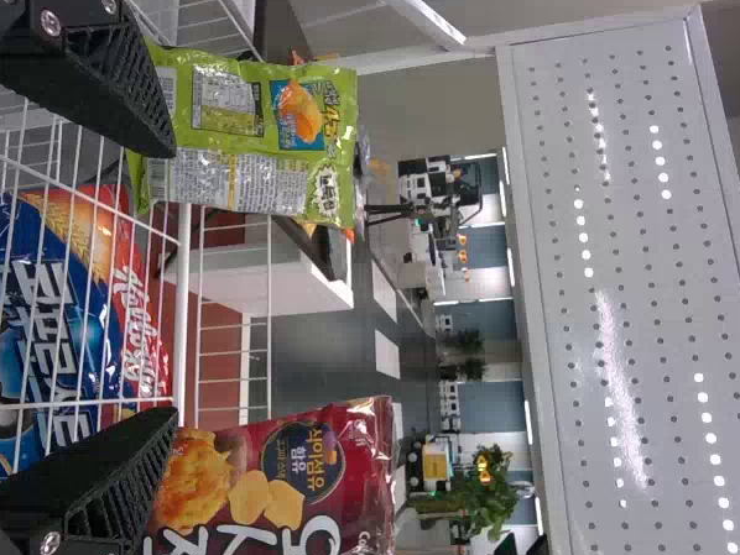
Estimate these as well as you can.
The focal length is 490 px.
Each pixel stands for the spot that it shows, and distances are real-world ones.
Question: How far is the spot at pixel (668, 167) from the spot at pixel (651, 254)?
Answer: ~8.2 centimetres.

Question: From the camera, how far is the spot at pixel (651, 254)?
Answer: ~42.4 centimetres.

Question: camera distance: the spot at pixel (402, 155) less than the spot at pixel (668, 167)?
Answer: No.

